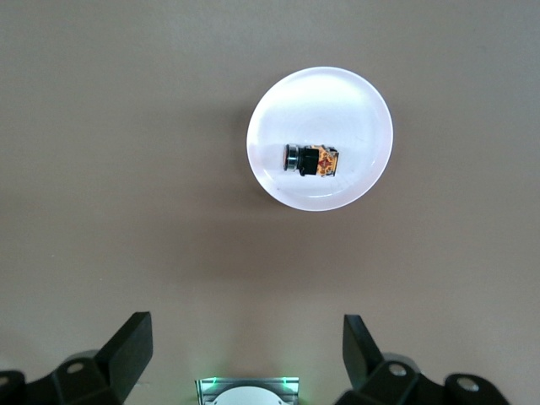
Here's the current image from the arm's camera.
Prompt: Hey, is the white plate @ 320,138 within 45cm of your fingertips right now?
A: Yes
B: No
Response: A

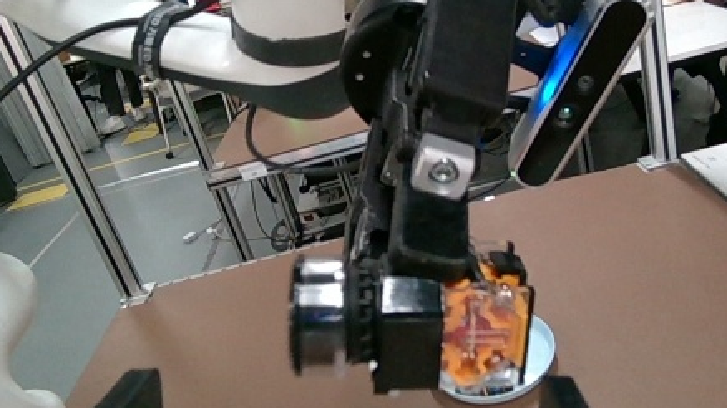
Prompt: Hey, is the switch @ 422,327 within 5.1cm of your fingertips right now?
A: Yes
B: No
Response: B

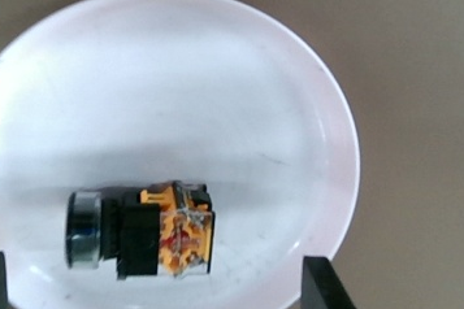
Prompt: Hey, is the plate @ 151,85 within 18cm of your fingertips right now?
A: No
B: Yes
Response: B

